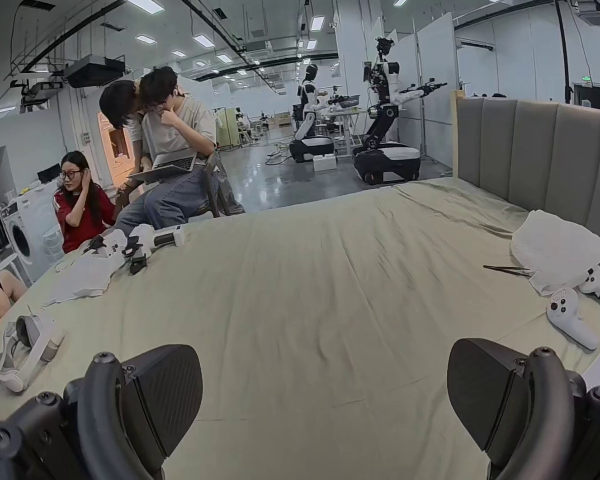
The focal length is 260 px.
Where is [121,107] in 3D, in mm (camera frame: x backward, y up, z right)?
(-1079, 693, -1005)

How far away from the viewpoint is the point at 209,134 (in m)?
1.386

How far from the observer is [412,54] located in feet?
8.586

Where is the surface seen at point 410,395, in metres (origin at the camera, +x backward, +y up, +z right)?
(-0.285, -0.212, 0.142)

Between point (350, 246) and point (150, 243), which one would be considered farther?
point (150, 243)

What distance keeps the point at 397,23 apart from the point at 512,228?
7.389 meters

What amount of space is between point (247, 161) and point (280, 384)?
16.546ft

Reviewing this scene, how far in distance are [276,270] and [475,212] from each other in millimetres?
612

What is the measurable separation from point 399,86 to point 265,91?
509.4 centimetres

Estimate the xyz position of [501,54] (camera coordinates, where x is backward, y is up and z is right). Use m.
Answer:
(-4.451, 5.323, 5.672)

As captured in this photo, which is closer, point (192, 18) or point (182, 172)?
point (182, 172)

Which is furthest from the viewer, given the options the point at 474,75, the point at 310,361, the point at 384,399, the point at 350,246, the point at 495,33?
the point at 474,75

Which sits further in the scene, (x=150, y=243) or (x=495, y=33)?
(x=495, y=33)

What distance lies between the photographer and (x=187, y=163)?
1.326 m

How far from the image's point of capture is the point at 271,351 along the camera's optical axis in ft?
1.316

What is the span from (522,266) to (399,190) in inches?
23.11

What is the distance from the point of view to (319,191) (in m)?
2.639

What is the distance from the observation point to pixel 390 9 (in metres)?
4.585

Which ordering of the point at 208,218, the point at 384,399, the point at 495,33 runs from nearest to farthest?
1. the point at 384,399
2. the point at 208,218
3. the point at 495,33

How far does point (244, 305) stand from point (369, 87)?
9.098 ft

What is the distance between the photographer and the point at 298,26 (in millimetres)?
5547

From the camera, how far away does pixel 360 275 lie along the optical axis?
536mm

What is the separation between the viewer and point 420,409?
0.858 ft
